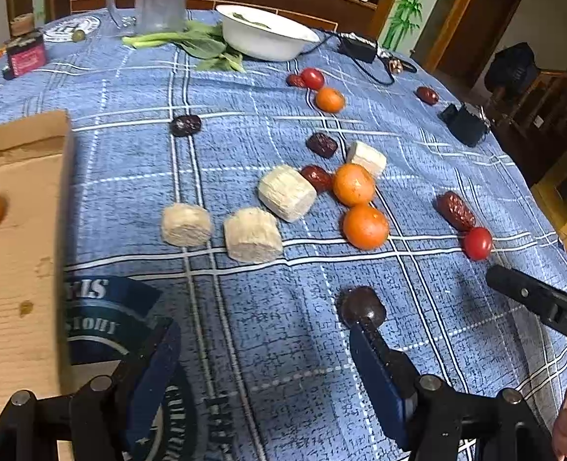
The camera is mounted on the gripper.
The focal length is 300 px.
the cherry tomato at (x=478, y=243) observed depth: 23.4 cm
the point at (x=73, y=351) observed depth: 12.1 cm
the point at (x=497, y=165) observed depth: 39.2 cm
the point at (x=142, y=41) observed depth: 33.2 cm
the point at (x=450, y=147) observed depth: 36.2 cm
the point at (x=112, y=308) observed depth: 14.2 cm
